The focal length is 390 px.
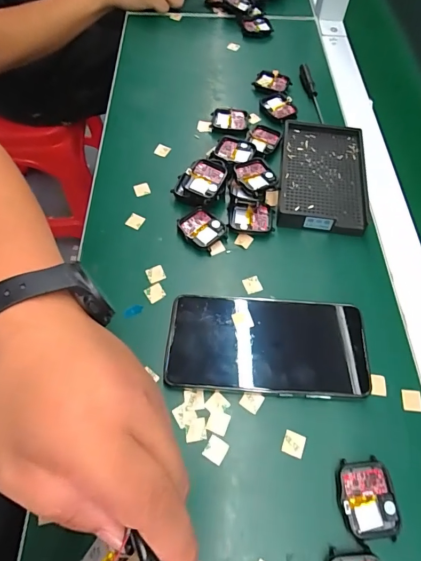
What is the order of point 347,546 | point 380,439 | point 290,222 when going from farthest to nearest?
point 290,222 → point 380,439 → point 347,546

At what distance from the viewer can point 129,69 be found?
496 millimetres

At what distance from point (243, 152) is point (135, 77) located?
20.0cm

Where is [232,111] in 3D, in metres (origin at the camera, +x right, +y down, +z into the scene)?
(0.028, -0.211, 0.459)

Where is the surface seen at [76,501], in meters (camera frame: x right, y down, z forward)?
(-0.062, 0.101, 0.198)

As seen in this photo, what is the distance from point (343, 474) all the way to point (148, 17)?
647 mm

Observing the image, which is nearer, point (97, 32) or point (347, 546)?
point (347, 546)

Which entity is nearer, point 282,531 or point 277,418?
point 282,531

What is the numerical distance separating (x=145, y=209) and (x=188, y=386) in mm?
189

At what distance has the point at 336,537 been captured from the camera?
279 millimetres

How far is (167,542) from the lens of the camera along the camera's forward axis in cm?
18.2

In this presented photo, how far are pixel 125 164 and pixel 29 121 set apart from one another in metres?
0.55

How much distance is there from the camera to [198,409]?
0.32 metres

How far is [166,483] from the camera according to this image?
189 millimetres

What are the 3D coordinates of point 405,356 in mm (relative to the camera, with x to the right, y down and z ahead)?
(168, 63, 334)

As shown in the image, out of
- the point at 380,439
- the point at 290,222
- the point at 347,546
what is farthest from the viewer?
the point at 290,222

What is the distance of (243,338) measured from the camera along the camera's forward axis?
1.076 feet

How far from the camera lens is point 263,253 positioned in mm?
385

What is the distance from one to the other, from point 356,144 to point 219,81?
206 mm

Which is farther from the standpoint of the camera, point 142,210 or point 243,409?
point 142,210

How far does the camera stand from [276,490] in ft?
0.96

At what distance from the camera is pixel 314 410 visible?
1.048ft

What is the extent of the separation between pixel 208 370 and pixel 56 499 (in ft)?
0.47
